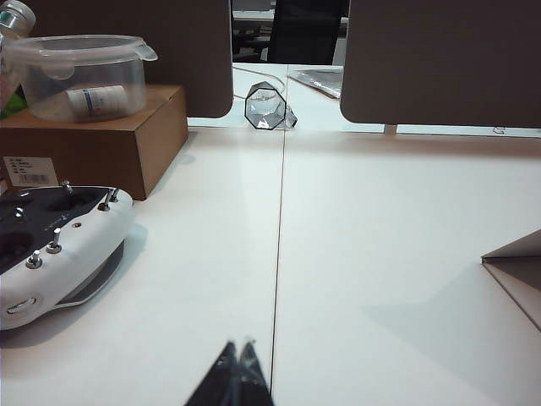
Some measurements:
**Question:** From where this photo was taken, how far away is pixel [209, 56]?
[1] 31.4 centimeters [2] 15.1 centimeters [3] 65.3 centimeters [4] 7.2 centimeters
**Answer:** 3

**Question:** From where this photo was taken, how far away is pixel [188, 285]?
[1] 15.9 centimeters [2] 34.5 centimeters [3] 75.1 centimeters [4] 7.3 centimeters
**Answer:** 2

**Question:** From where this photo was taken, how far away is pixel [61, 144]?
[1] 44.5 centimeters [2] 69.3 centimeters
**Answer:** 1

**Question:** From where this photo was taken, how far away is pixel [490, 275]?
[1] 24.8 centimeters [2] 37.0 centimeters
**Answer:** 2

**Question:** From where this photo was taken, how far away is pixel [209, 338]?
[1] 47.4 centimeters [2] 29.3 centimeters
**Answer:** 2

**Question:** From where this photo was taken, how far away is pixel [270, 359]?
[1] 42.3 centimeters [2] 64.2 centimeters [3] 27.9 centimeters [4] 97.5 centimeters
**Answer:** 3

